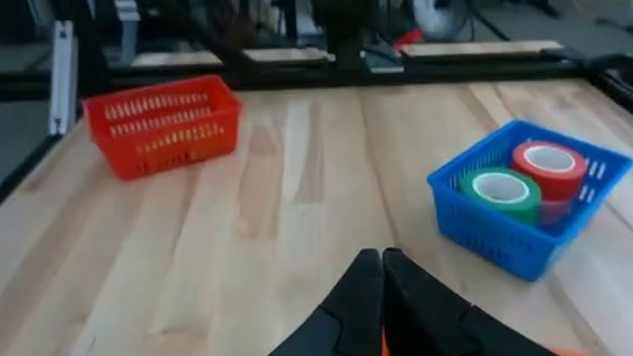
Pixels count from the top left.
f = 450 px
- Does the orange basket at 163,126 stretch wider than 30 centimeters?
1. Yes
2. No
- 2. No
- How far is the blue plastic basket at 523,247 to the orange basket at 163,126?
1. 19.2 centimeters
2. 35.7 centimeters
3. 10.4 centimeters
4. 66.1 centimeters
- 2. 35.7 centimeters
- Which is closer to where the photo was taken from, the blue plastic basket at 523,247 or the orange basket at 163,126?
1. the blue plastic basket
2. the orange basket
- 1. the blue plastic basket
